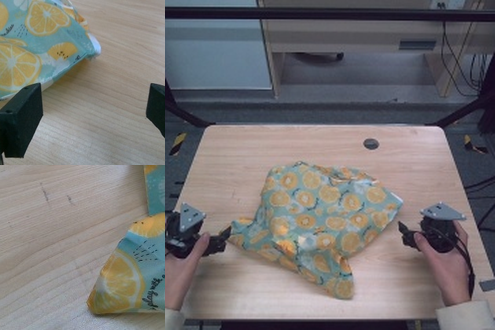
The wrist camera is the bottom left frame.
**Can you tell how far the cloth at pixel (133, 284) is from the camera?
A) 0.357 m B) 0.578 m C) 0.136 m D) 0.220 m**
C

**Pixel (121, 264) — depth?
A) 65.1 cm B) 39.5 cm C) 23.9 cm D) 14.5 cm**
D

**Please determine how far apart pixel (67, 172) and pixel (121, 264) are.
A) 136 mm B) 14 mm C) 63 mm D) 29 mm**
A

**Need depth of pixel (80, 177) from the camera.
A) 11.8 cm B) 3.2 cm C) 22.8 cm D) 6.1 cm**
C

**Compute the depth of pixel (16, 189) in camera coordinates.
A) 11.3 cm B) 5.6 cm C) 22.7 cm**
C

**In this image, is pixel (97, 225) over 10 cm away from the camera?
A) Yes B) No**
A

